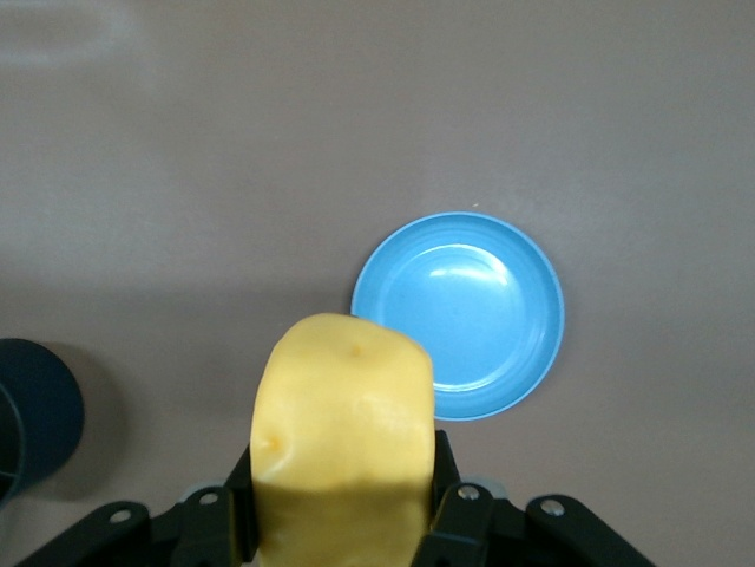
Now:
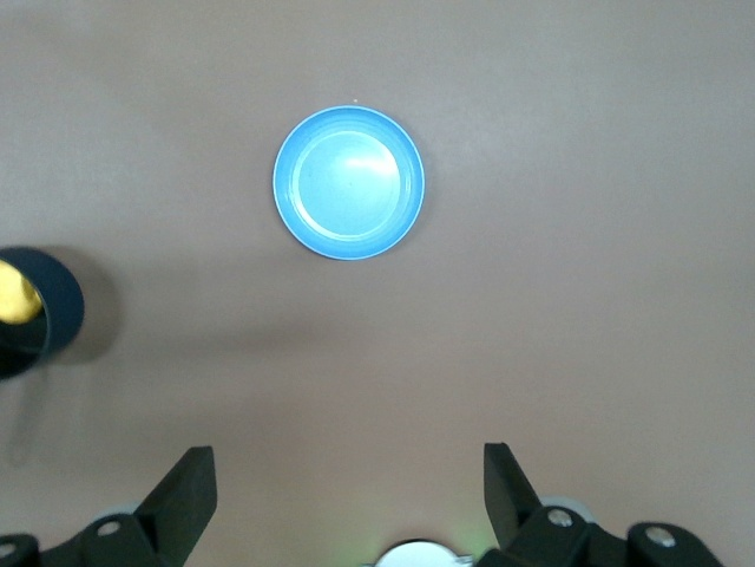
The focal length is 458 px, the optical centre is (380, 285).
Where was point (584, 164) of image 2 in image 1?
out of view
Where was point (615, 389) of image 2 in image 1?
out of view
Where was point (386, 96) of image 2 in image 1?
[518, 203]
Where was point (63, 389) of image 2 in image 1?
[34, 531]
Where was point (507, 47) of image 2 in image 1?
[693, 155]
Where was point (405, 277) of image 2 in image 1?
[515, 448]
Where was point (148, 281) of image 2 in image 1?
[168, 405]
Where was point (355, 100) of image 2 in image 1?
[475, 205]
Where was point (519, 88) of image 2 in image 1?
[706, 209]
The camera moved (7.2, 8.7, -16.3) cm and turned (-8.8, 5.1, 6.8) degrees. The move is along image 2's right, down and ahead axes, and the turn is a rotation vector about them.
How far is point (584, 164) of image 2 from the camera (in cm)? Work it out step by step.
Match in image 1: out of view, so can't triangulate
Estimated depth ≈ 62.0 cm
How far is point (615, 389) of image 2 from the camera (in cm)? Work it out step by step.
Match in image 1: out of view, so can't triangulate
Estimated depth ≈ 69.0 cm
